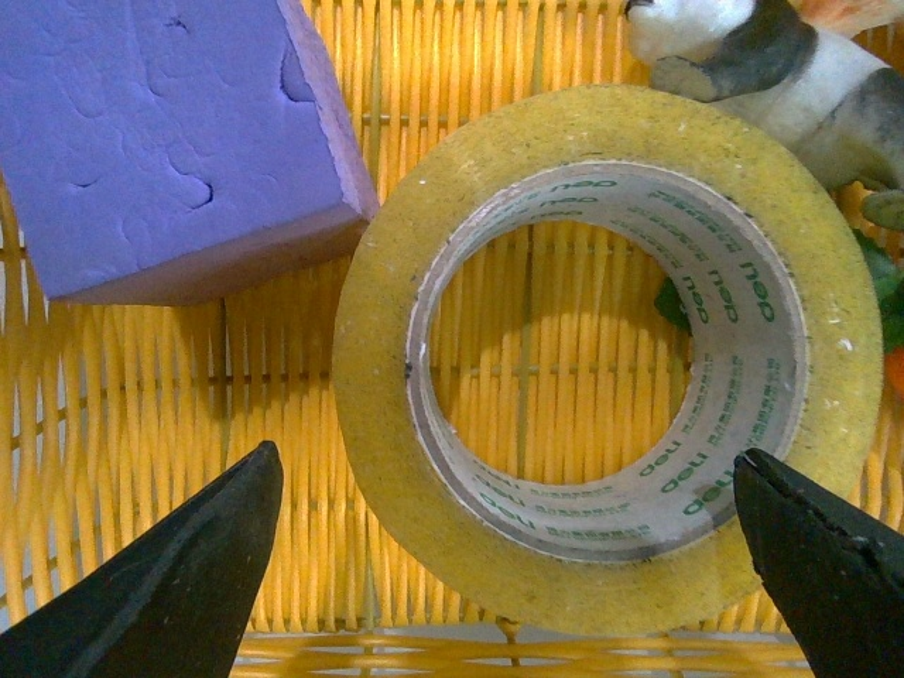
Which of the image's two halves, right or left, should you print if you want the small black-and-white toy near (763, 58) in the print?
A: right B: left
A
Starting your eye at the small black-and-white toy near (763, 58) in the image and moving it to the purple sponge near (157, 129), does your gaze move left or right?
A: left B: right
A
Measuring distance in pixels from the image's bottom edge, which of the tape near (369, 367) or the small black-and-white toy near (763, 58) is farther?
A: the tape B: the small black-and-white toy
B
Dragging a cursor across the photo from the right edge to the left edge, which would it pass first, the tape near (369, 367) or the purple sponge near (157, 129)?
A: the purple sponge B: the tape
B
